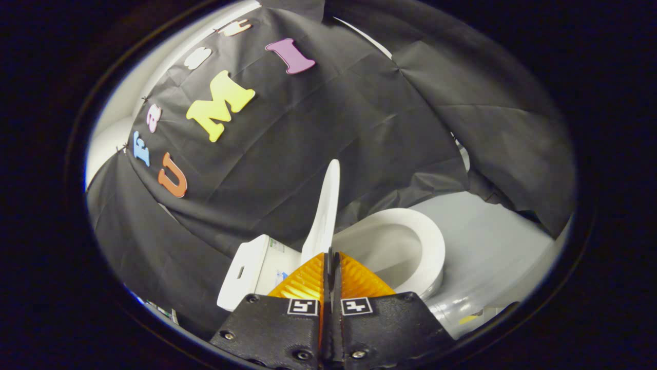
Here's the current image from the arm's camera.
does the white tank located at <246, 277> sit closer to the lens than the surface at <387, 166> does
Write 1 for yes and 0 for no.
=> 1
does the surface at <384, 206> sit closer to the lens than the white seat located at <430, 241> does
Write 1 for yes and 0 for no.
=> 0
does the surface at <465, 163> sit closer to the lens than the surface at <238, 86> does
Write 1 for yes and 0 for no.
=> 0
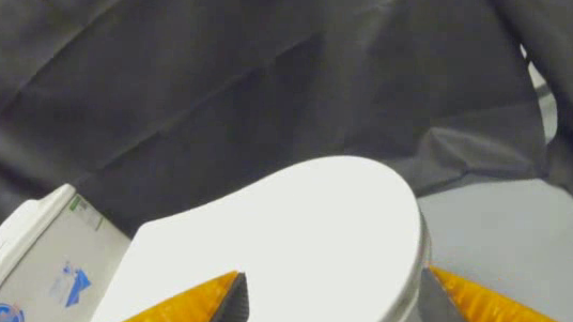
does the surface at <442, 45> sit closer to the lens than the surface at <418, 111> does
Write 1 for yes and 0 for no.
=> 1
